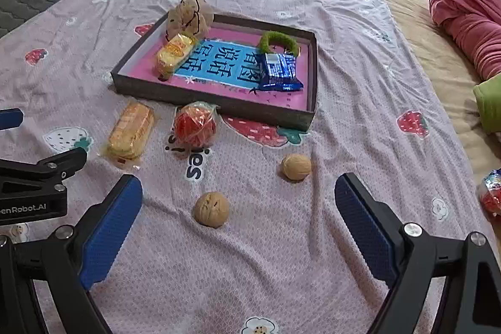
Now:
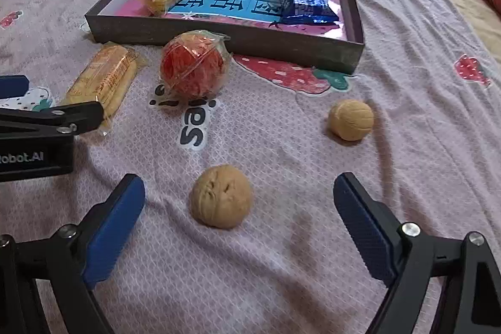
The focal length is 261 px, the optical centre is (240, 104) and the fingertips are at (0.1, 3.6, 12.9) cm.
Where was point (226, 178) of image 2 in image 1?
[215, 198]
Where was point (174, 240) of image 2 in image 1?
[183, 233]
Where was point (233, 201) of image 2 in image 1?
[218, 211]
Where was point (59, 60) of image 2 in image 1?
[90, 106]
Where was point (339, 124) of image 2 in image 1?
[286, 170]
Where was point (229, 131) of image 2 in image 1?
[217, 171]
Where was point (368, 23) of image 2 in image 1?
[328, 87]
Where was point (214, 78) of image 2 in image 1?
[209, 137]
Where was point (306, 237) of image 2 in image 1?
[260, 235]
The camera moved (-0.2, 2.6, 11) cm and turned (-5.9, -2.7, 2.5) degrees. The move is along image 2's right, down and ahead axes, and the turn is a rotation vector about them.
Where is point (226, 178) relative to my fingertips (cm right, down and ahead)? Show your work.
In image 1: (215, 198)
Lens distortion: small
Without the rotation = (215, 198) rotated by (5.9, 2.7, -2.5) degrees = (231, 169)
Shift in y = 169 − 178 = -9 px, too small to triangulate
Estimated depth ≈ 13.2 cm
Right of the camera ≈ -0.7 cm
Down from the camera ≈ 3.9 cm
Offset = (right, down, depth) − fingertips = (-0.7, 3.9, 13.2) − (0.1, 3.6, 12.9) = (-0.8, 0.3, 0.3) cm
Is that point where the fingertips would close? yes
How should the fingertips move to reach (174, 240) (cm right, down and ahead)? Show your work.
In image 1: (183, 233)
Lens distortion: too large to triangulate
Estimated depth ≈ 12.6 cm
Right of the camera ≈ -3.6 cm
Down from the camera ≈ 7.5 cm
Offset = (right, down, depth) − fingertips = (-3.6, 7.5, 12.6) − (0.1, 3.6, 12.9) = (-3.7, 3.9, -0.3) cm
Is that point where the fingertips would close? no
